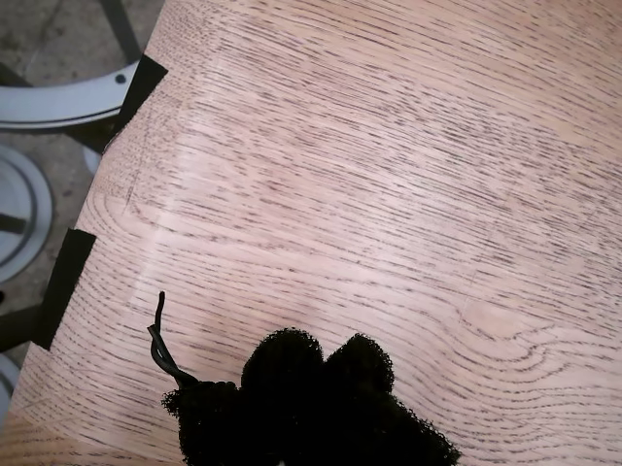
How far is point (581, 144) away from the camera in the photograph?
0.139m

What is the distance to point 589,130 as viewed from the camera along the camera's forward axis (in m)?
0.141

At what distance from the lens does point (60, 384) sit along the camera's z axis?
4.00 inches

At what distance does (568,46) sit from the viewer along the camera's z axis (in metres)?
0.160

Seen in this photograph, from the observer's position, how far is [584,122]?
141mm
